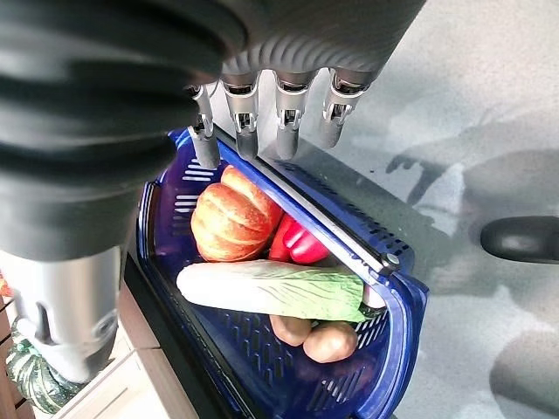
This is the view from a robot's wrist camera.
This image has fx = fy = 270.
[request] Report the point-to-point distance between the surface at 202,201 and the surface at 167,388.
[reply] Roughly 10.7 inches.
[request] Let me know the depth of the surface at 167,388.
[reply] It's roughly 14.1 inches from the lens.
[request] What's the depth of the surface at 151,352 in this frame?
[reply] That's 15.2 inches.
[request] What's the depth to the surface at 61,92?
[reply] The camera is 1.6 inches from the surface at 61,92.
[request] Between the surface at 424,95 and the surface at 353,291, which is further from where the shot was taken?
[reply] My answer is the surface at 424,95.
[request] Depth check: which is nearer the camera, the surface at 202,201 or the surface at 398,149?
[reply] the surface at 202,201
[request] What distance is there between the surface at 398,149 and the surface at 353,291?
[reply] Around 14.4 inches, point to point.
